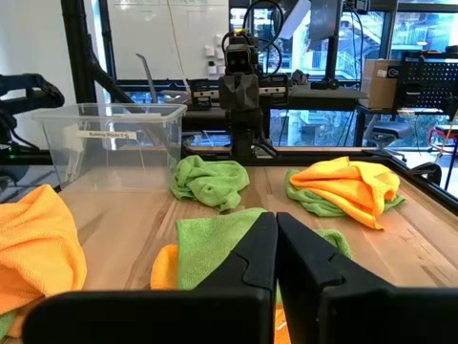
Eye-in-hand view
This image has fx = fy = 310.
end effector lateral offset to the orange cloth near (354, 184): 167 mm right.
sideways alignment to the orange microfiber towel near (10, 256): 236 mm left.
measured depth of the orange cloth near (354, 184): 525 mm.
gripper-frame in-plane TCP move to the green towel near (2, 321): 238 mm left, 171 mm down.
depth at the orange microfiber towel near (10, 256): 289 mm.
